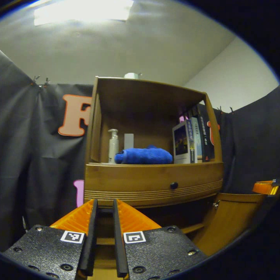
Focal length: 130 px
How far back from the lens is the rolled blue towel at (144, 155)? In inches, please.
16.0
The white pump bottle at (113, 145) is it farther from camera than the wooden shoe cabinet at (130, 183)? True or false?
True.
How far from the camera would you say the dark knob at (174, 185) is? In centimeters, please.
36.5
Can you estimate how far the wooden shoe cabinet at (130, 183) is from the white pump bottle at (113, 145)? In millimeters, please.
294
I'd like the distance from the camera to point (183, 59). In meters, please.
1.445
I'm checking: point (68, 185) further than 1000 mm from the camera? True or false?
False.
